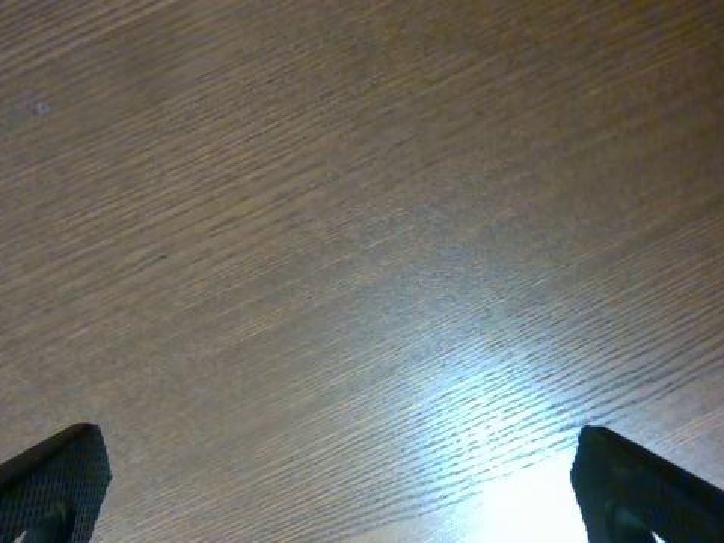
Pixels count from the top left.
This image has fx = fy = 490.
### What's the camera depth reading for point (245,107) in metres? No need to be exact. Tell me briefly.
0.21 m, roughly.

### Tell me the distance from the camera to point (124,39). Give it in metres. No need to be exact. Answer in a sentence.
I'd estimate 0.19 m.

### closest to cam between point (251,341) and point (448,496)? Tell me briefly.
Closer: point (251,341)

